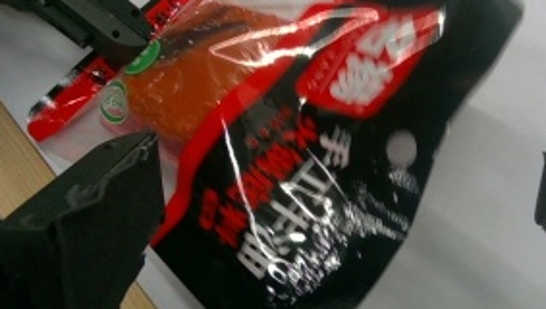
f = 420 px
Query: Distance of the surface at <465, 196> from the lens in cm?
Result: 13.7 centimetres
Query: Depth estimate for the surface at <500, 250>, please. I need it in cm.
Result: 12.8 centimetres
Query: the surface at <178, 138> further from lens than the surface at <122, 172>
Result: yep
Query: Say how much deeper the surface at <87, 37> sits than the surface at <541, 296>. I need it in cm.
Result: 4.6 centimetres
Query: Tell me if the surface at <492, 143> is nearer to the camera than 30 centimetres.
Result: yep
